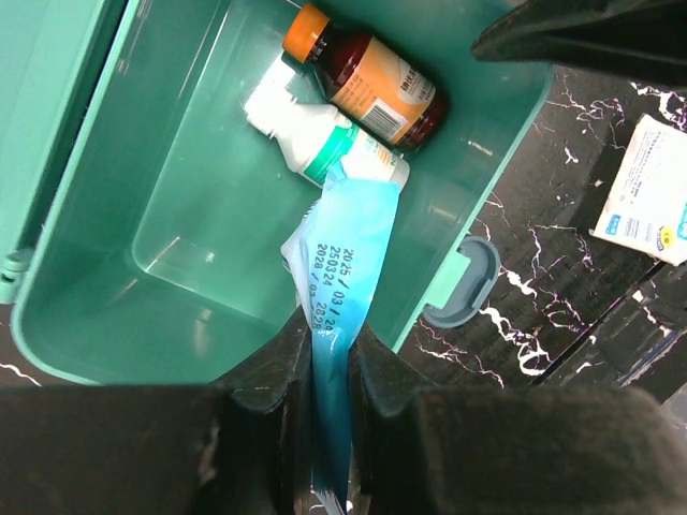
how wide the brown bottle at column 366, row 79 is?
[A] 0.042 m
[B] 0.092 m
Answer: A
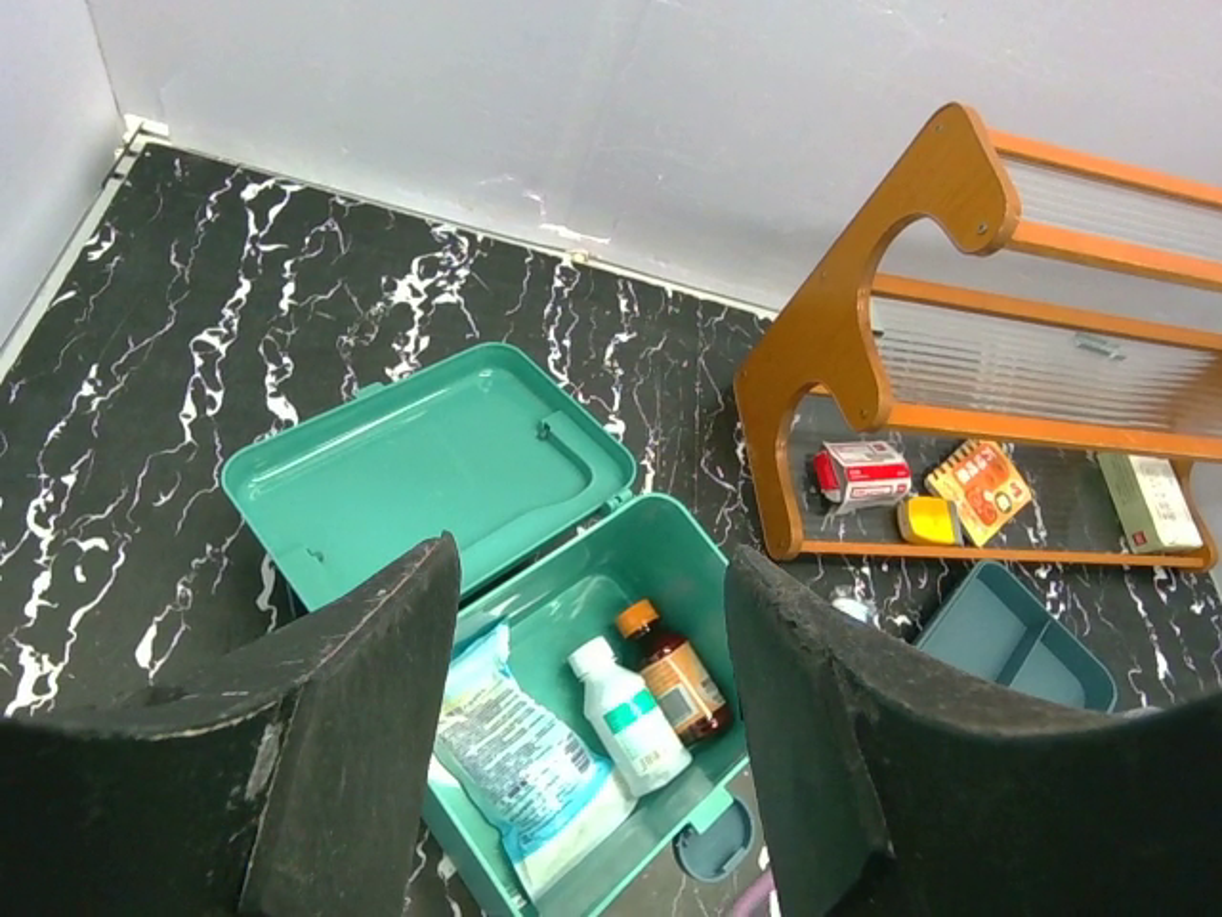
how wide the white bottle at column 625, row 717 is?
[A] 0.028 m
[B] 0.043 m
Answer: B
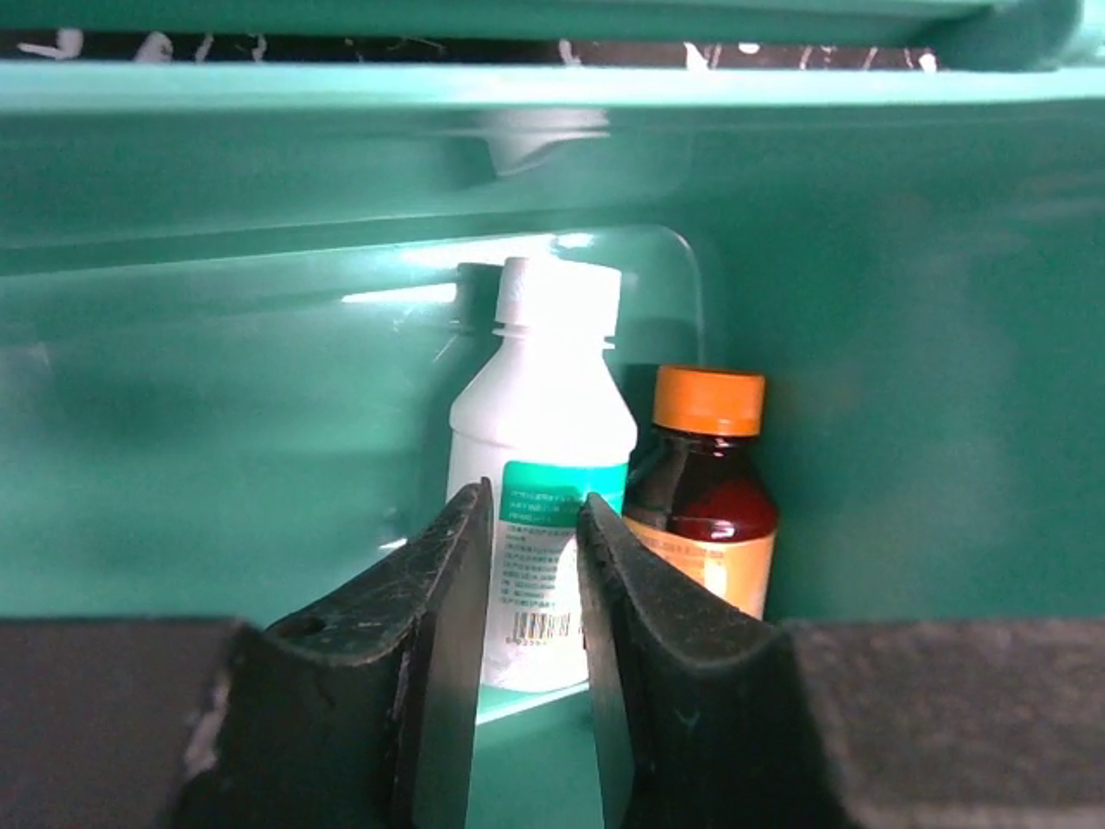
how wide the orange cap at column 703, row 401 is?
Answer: 0.016 m
